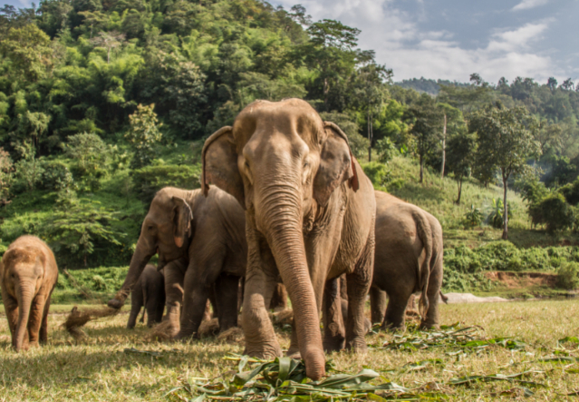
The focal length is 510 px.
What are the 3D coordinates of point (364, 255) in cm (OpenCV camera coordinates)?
(92, 66, 633)

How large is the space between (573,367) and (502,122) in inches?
1470

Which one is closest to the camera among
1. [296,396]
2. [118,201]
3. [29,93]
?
[296,396]

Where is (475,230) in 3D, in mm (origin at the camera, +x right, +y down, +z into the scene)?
(13777, 2209, 38509)

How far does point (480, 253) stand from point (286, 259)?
29.9 m

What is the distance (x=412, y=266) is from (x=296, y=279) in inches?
157

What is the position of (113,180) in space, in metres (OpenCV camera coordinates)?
(-16.71, -1.99, 48.57)

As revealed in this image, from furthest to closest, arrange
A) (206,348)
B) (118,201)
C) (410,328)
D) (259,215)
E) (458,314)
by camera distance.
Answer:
(118,201)
(458,314)
(410,328)
(206,348)
(259,215)

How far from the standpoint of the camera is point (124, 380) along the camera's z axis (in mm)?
4212

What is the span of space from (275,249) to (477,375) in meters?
1.90

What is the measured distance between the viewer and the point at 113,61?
2913 inches

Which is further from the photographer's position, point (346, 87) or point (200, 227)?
point (346, 87)

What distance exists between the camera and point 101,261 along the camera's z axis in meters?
35.7

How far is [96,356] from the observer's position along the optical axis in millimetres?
5641

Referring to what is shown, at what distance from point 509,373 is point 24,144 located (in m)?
62.7

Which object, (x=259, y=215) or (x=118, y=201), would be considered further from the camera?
(x=118, y=201)

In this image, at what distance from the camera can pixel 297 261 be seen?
4.35m

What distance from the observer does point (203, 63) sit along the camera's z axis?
65247 mm

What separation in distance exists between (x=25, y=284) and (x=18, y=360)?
1.79m

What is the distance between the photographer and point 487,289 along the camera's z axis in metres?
27.4

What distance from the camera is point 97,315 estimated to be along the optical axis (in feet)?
24.8

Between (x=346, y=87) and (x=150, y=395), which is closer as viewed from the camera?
(x=150, y=395)

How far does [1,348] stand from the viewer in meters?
6.89
